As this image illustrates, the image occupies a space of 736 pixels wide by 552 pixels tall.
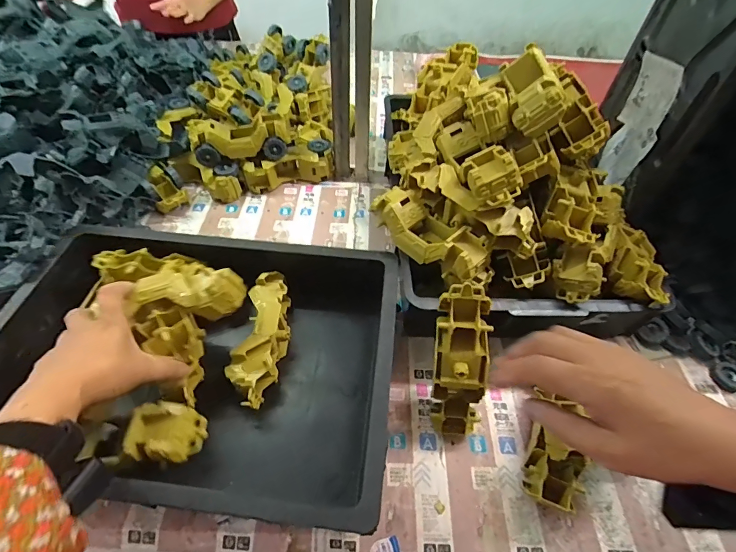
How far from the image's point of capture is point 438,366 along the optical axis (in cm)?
43.3

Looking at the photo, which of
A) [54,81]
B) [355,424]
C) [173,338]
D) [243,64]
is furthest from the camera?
[243,64]

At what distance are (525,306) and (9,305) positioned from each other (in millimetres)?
597

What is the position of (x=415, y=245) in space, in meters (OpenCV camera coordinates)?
(0.058, -0.038, 0.485)

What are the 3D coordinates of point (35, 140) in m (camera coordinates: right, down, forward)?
(-0.515, -0.210, 0.610)

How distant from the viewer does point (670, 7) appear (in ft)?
1.977

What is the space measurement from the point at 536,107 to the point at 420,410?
0.376 m

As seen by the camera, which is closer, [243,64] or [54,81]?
[54,81]

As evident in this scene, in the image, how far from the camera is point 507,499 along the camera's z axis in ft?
1.403

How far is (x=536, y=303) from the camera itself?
0.473 meters

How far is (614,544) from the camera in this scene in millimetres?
407

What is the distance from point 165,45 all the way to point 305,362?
89.6 cm

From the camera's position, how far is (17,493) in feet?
0.750

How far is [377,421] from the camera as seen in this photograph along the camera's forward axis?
384 mm

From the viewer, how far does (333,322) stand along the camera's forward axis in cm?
57.4

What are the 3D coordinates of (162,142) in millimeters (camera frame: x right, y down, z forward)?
(-370, -241, 711)

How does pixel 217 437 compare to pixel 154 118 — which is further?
pixel 154 118

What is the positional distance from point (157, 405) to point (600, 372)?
0.404m

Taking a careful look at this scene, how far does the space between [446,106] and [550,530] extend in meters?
0.529

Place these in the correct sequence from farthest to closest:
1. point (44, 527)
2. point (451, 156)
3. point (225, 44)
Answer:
point (225, 44) > point (451, 156) > point (44, 527)

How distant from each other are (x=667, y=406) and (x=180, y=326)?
42.2 centimetres

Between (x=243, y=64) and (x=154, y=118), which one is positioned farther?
(x=243, y=64)

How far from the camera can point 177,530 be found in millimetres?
401
